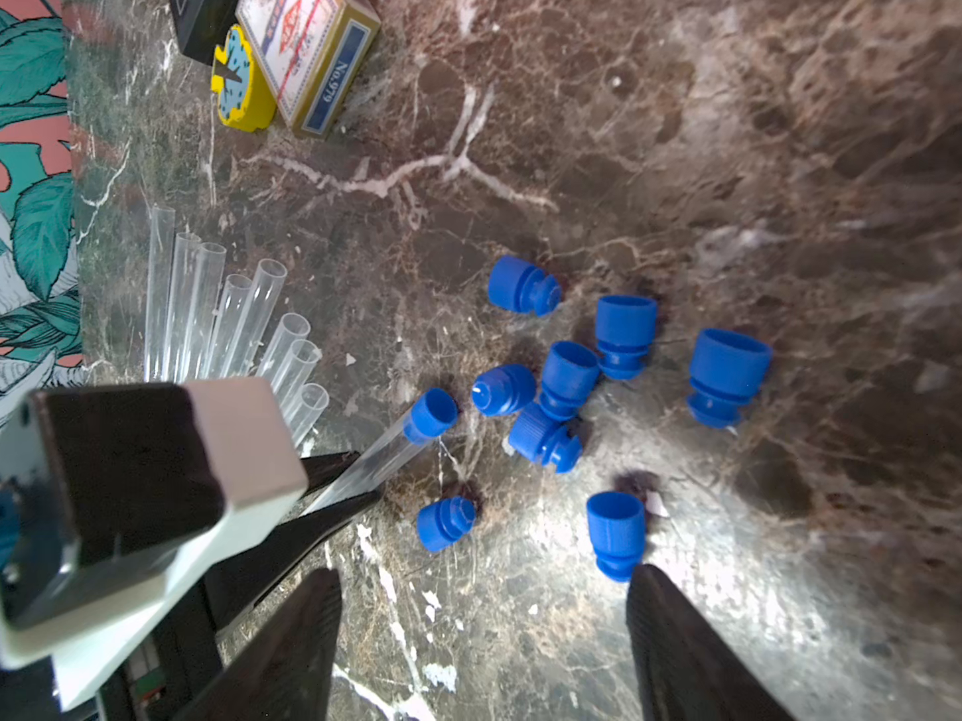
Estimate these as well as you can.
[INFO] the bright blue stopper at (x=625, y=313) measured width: 0.014 metres
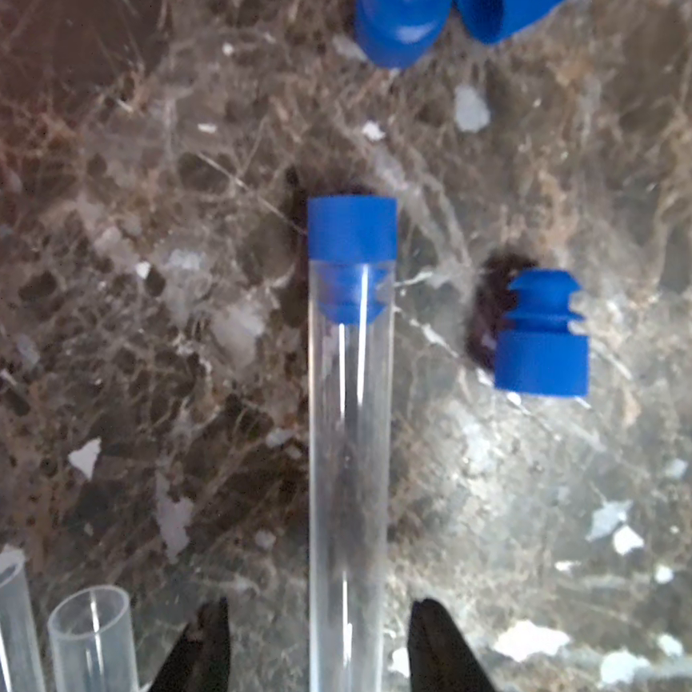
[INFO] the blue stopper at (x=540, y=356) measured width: 0.013 metres
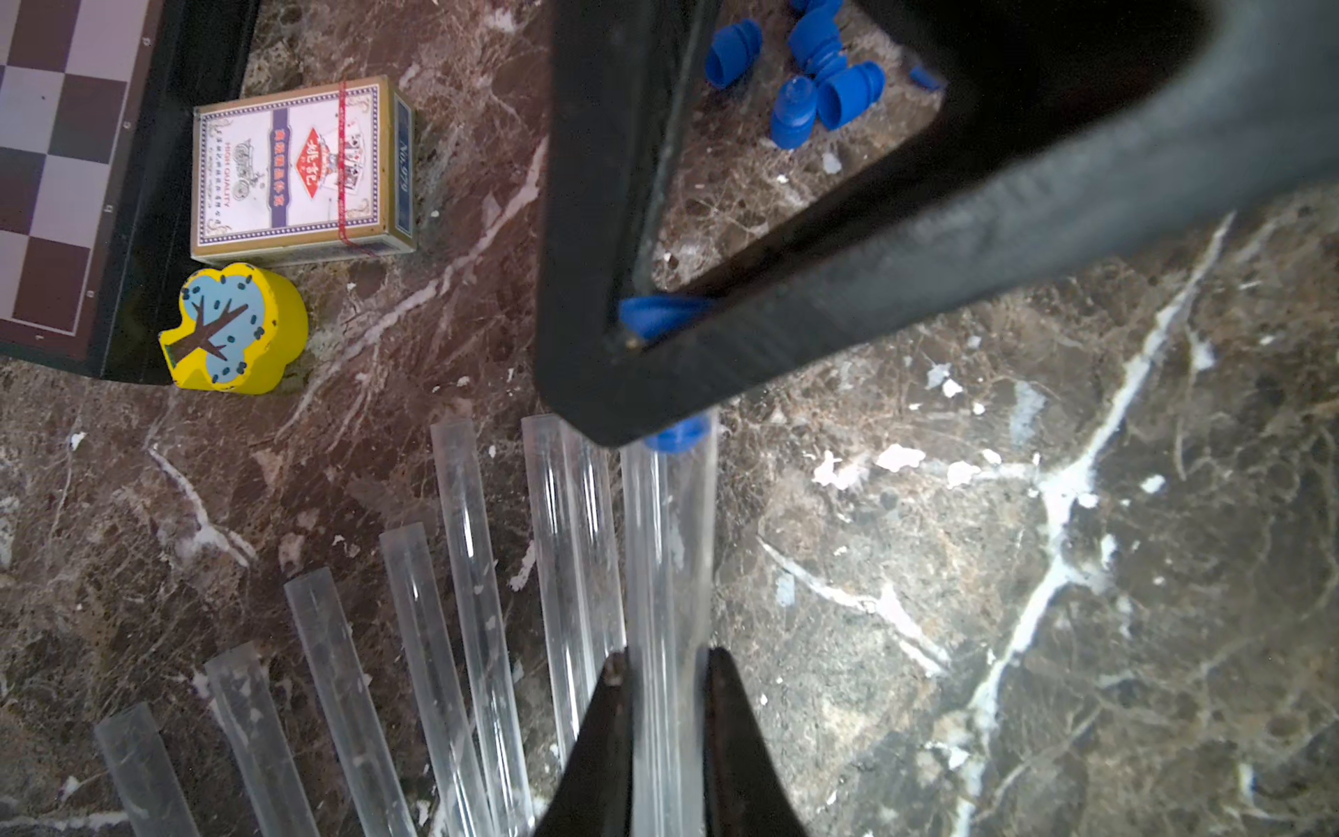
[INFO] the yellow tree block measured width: 0.049 metres
